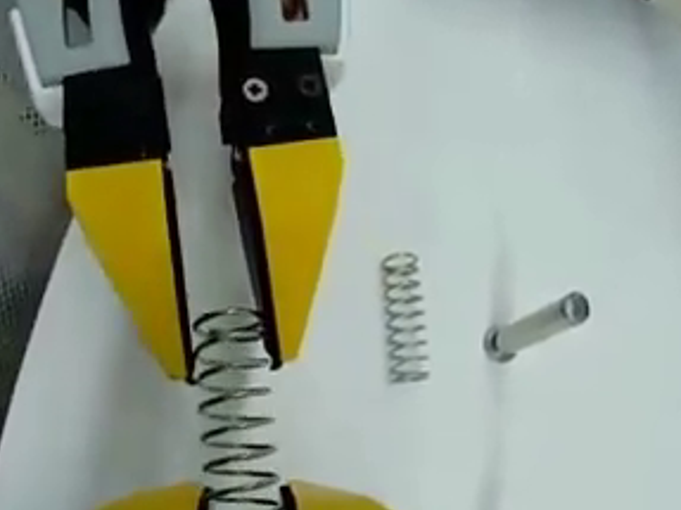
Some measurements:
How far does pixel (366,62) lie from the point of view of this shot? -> 265mm
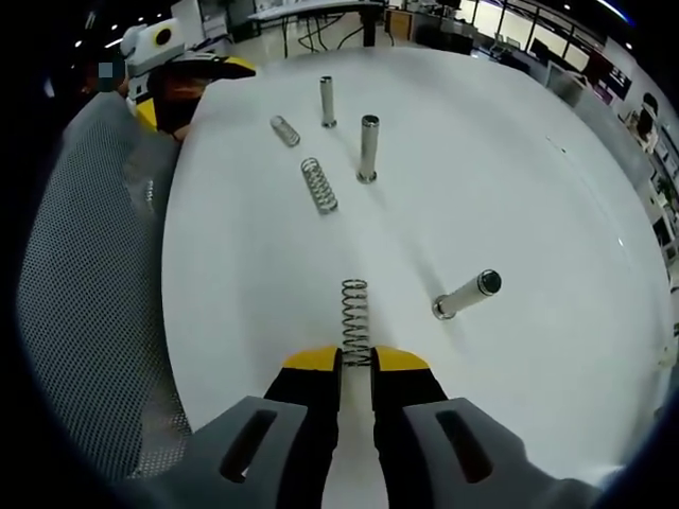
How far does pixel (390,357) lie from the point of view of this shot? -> 95mm
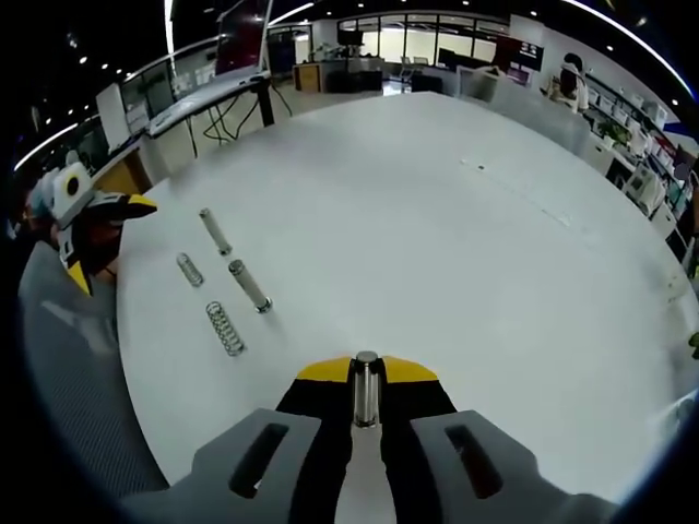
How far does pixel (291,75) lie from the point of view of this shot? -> 3659mm
